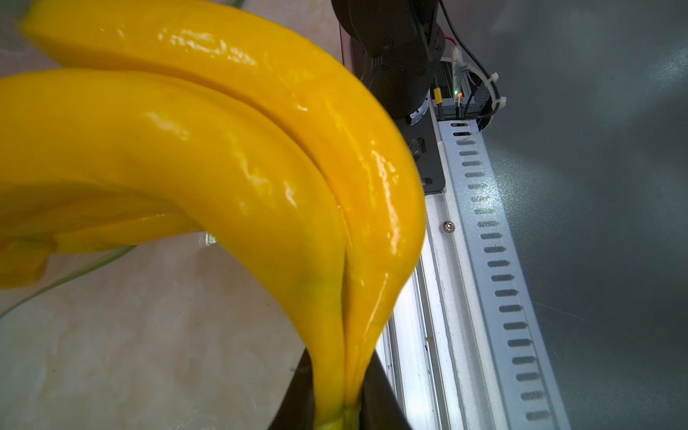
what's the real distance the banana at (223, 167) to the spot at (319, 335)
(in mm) 48
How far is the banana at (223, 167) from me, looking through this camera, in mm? 51
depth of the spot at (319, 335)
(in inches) 2.6
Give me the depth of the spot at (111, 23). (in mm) 60
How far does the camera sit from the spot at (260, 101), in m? 0.060
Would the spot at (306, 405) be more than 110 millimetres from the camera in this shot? no
